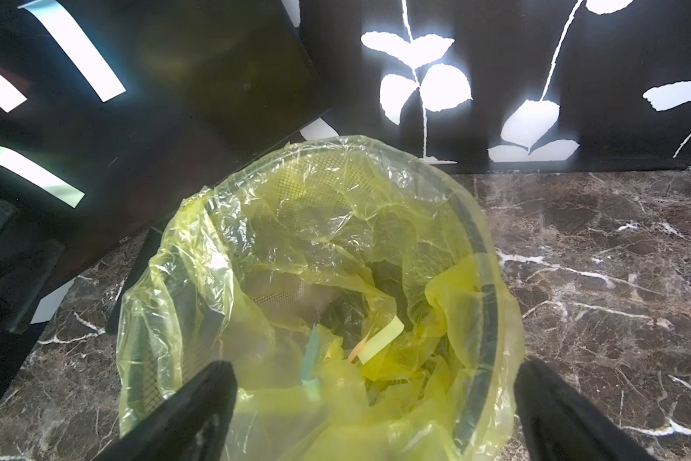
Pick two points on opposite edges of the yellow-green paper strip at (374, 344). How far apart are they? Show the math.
Actual span ≈ 6.7 cm
Edges: (359, 359), (401, 321)
Span in pixels = sqrt((401 - 359)^2 + (359 - 321)^2) = 57 px
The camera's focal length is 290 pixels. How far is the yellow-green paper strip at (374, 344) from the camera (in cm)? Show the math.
Distance from the camera = focal length * actual span / span in pixels = 290 * 6.7 / 57 = 34.1 cm
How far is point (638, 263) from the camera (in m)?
0.393
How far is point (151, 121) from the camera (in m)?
0.286
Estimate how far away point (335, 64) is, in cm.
43.2
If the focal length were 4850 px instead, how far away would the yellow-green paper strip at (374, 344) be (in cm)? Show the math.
Distance from the camera = focal length * actual span / span in pixels = 4850 * 6.7 / 57 = 570.1 cm
